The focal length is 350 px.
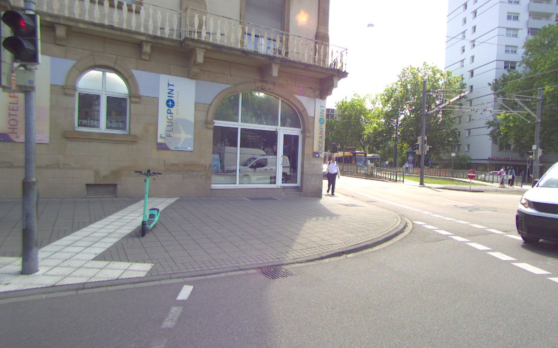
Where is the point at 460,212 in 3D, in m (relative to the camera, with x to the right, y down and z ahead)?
(6.15, 1.24, 11.58)

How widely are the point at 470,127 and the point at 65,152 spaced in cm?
7034

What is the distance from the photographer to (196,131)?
11165mm

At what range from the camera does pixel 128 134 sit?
10130 millimetres

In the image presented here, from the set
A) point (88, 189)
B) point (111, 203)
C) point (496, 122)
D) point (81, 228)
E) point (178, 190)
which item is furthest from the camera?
point (496, 122)

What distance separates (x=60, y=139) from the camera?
938 cm

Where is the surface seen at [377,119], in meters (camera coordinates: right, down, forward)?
(20.81, -11.11, 71.90)

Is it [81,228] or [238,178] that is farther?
[238,178]

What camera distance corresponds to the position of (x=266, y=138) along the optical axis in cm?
2196

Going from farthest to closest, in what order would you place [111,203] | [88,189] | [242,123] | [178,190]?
[242,123], [178,190], [88,189], [111,203]

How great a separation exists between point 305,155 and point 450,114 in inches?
2726

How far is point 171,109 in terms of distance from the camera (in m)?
10.8

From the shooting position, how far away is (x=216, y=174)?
1212 cm

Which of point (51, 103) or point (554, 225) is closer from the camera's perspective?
point (554, 225)

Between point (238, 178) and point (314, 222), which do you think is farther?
point (238, 178)

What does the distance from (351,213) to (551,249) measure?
4586 millimetres

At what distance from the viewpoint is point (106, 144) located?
32.6 feet

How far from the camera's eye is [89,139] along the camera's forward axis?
975cm

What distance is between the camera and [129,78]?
10122 millimetres

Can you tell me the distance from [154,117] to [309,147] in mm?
5795

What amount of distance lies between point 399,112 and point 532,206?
220ft

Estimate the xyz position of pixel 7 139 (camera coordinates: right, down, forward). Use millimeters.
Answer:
(-6853, -831, 8851)

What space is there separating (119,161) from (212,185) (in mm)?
2964
